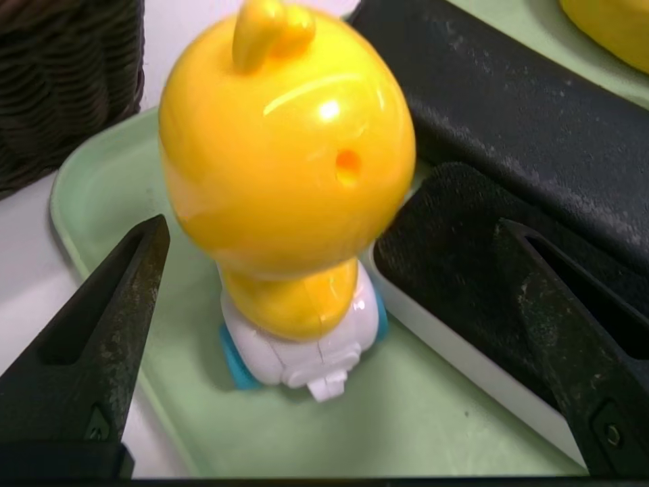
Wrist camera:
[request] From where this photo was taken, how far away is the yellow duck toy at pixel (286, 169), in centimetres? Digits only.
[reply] 6.8
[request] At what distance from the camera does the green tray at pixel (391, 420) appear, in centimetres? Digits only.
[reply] 15.6
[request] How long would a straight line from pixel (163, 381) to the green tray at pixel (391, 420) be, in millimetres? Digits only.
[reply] 84
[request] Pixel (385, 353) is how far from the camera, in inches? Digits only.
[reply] 6.6
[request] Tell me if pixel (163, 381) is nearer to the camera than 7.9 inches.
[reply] Yes.
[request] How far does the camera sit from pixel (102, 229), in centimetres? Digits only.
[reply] 18.1
